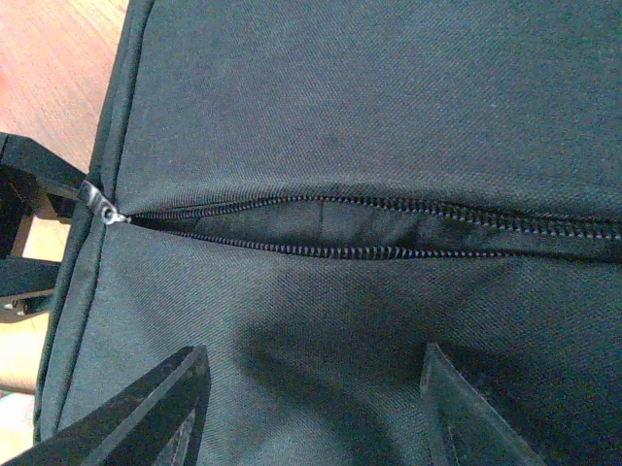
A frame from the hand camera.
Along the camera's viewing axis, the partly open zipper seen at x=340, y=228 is 10.2cm out.
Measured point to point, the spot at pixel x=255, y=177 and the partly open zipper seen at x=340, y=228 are 2.9cm apart.
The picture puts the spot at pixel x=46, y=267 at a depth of 18.0cm.
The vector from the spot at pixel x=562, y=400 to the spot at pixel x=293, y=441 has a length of 6.5cm.
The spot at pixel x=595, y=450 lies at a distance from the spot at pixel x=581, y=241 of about 4.4cm.
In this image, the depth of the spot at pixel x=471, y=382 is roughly 7.0cm.
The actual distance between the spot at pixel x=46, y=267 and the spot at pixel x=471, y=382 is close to 19.1cm.
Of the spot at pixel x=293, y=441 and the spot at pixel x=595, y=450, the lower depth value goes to the spot at pixel x=595, y=450.
